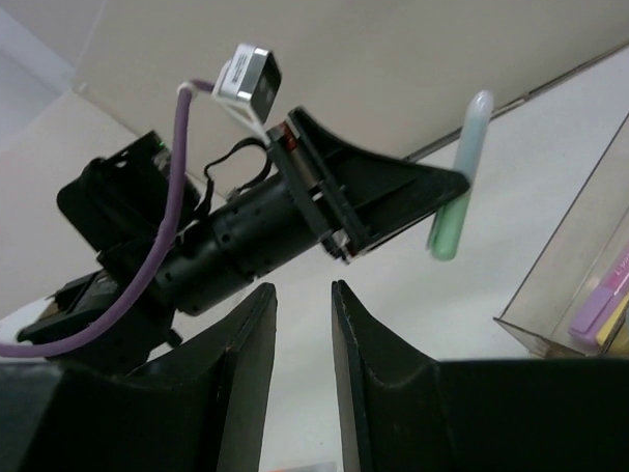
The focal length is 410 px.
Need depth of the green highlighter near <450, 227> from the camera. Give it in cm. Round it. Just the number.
26
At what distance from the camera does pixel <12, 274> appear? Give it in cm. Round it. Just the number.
73
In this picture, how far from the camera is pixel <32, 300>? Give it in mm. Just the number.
738
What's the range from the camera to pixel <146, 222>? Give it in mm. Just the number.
241
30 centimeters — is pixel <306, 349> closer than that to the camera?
Nope.
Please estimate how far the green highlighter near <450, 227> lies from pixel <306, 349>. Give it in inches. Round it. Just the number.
16
